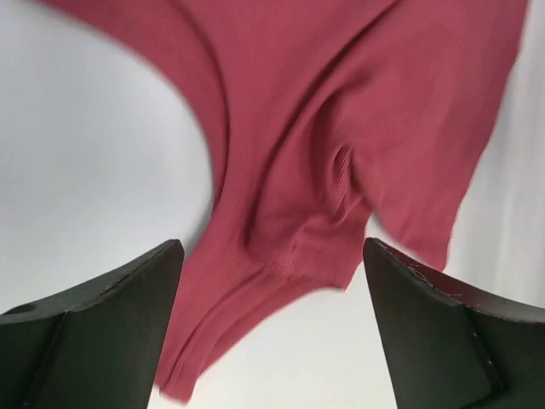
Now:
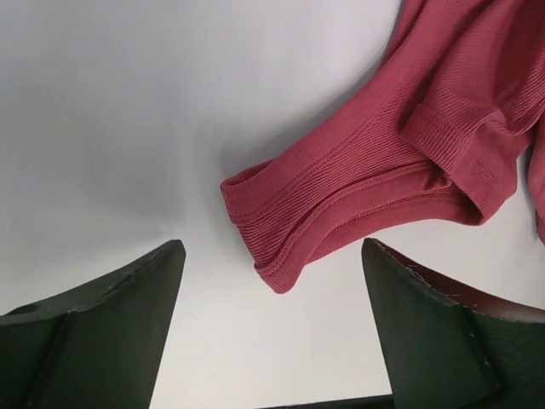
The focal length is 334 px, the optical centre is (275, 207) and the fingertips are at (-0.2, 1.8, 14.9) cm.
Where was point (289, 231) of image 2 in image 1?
[177, 356]
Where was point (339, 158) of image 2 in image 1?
[206, 284]
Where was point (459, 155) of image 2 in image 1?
[287, 262]
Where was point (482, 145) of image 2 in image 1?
[319, 237]
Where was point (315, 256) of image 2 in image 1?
[206, 366]
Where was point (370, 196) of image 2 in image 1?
[241, 302]
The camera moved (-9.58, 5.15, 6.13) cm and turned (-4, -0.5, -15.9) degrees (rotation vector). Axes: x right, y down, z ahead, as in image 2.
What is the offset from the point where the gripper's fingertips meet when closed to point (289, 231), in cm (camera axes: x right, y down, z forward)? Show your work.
Same point in image 1: (177, 356)
Lens distortion: small
Corrected for the turn = (177, 356) rotated by (4, 0.5, 15.9) degrees = (150, 298)
Parallax in x = 150 - 289 = -139 px
Pixels from centre = 150 - 275 = -125 px
Depth = (focal length * move right - pixels from centre * move ahead) / parallax = (334 * (-9.58) - (-125) * 6.13) / (-139) = (-3199.72 - (-766.25)) / (-139) = -2433.47 / (-139) = 17.5 cm
Right of the camera = (x - centre x) * depth / focal length = (289 - 275) * 17.5 / 334 = 0.7 cm
Down from the camera = (y - centre y) * depth / focal length = (231 - 207) * 17.5 / 334 = 1.3 cm
Offset = (right, down, depth) - fingertips = (0.7, 1.3, 17.5) - (-0.2, 1.8, 14.9) = (0.9, -0.5, 2.6) cm
Would closing now pinch that exact spot? no
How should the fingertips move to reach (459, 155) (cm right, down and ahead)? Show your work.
Same point in image 1: (287, 262)
Lens distortion: small
Corrected for the turn = (287, 262) rotated by (4, 0.5, 15.9) degrees = (278, 240)
Parallax in x = 278 - 459 = -181 px
Pixels from centre = 278 - 275 = 3 px
Depth = (focal length * move right - pixels from centre * move ahead) / parallax = (334 * (-9.58) - 3 * 6.13) / (-181) = (-3199.72 - 18.39) / (-181) = -3218.11 / (-181) = 17.8 cm
Right of the camera = (x - centre x) * depth / focal length = (459 - 275) * 17.8 / 334 = 9.8 cm
Down from the camera = (y - centre y) * depth / focal length = (155 - 207) * 17.8 / 334 = -2.8 cm
Offset = (right, down, depth) - fingertips = (9.8, -2.8, 17.8) - (-0.2, 1.8, 14.9) = (10.0, -4.6, 2.9) cm
Would closing now pinch that exact spot? no
